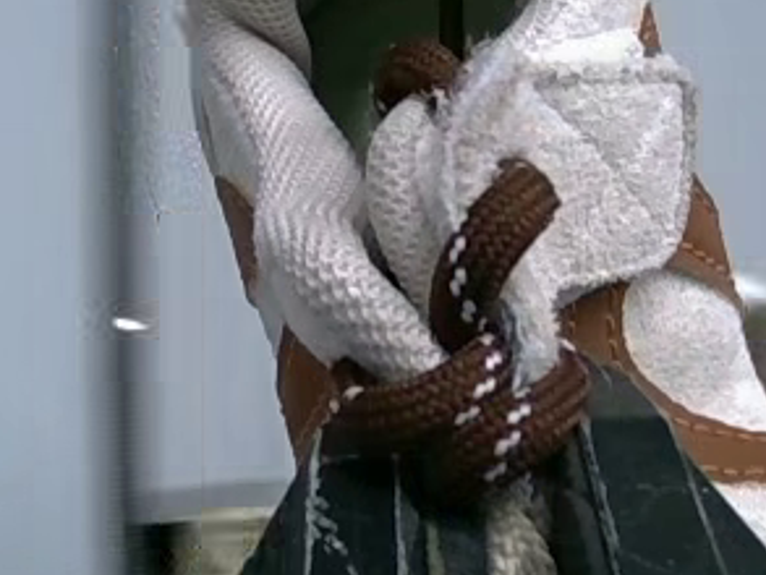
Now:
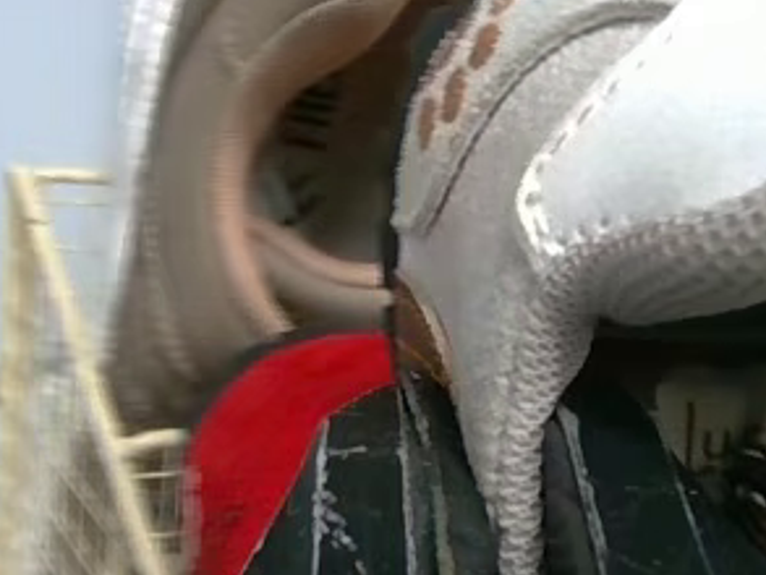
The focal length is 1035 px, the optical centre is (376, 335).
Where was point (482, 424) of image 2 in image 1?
moved
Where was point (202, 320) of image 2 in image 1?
out of view
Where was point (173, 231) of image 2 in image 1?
out of view
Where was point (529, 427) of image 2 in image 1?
moved
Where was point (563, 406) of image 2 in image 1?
on the gripper
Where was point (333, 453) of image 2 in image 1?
on the gripper
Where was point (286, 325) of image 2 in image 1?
out of view
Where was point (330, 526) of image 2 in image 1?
on the gripper
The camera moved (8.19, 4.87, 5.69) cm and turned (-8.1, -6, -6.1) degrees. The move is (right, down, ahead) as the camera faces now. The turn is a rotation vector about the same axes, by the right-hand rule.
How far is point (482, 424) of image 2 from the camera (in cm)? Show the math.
Same point in image 1: it moved, so can't triangulate
Depth: about 7.2 cm
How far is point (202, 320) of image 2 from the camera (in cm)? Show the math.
Same point in image 1: out of view, so can't triangulate
Depth: about 20.0 cm
